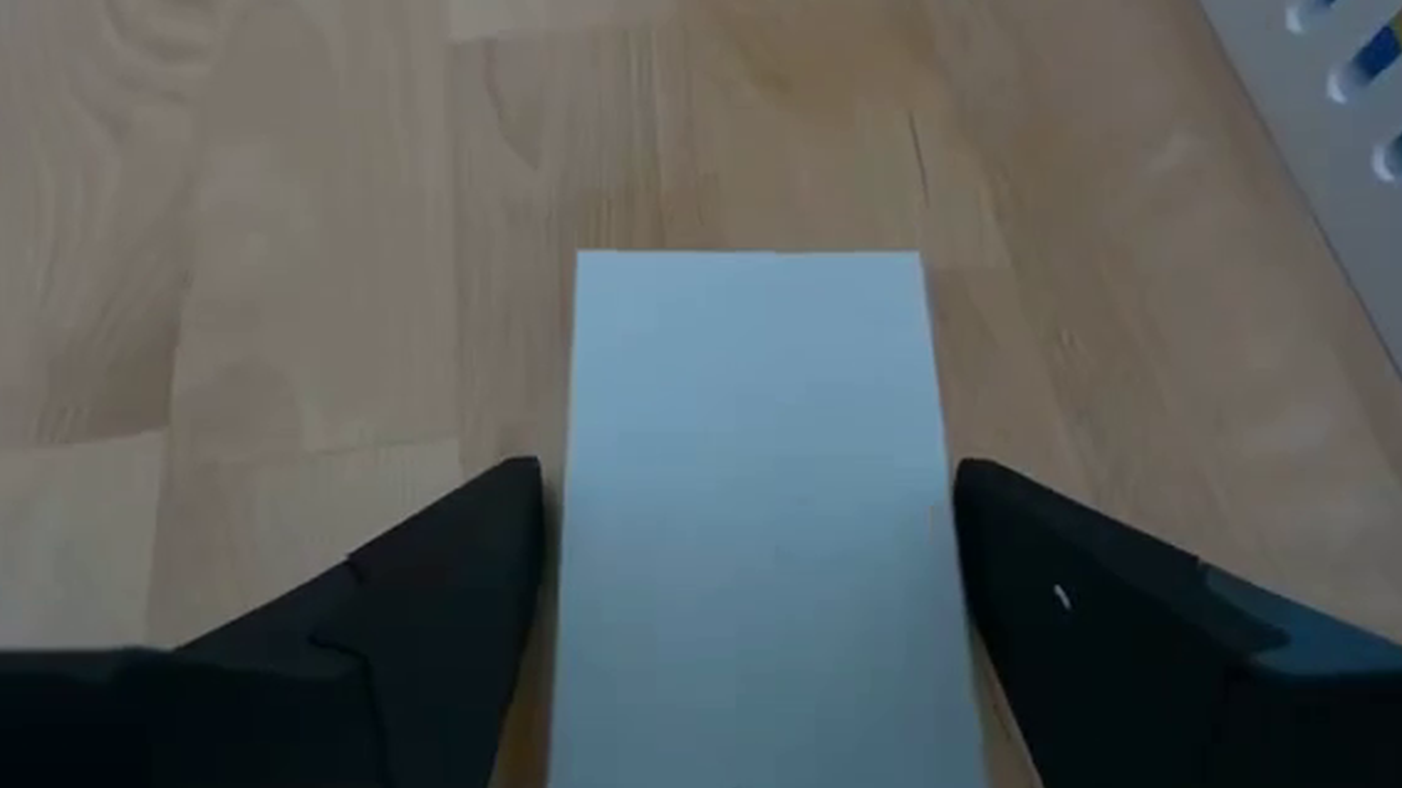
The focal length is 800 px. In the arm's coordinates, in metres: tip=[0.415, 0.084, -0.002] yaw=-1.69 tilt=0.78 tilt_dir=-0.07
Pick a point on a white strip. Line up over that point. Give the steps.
White strip: pixel (764, 687)
Spot straight below the gripper: (738, 496)
Gap right in the image: about 0.001 m
Gap up in the image: about -0.024 m
Image right, in the arm's axes = (cos(yaw), sin(yaw)) = (cos(-1.69), sin(-1.69)) = (-0.119, -0.993)
Image up, in the arm's axes = (-sin(yaw), cos(yaw)) = (0.993, -0.119)
Move = gap right * image right + gap up * image up = 0.001 * (-0.119, -0.993) + (-0.024) * (0.993, -0.119) = (-0.024, 0.002) m
Goal = tip + move = (0.415, 0.084) + (-0.024, 0.002) = (0.391, 0.086) m
Length of the move = sqrt((-0.024)^2 + 0.002^2) = 0.024 m
Lined up before moving (within 0.02 m)? 0.024 >= 0.02, so no
